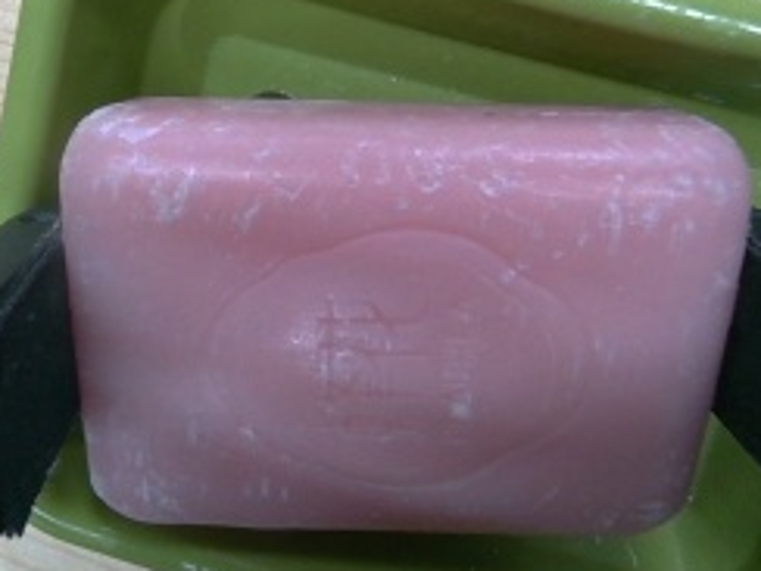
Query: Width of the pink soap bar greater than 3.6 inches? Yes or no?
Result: no
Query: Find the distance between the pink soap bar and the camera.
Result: Seen from the camera, the pink soap bar lies at a depth of 3 inches.
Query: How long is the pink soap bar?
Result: Along its longest axis, the pink soap bar measures 3 inches.
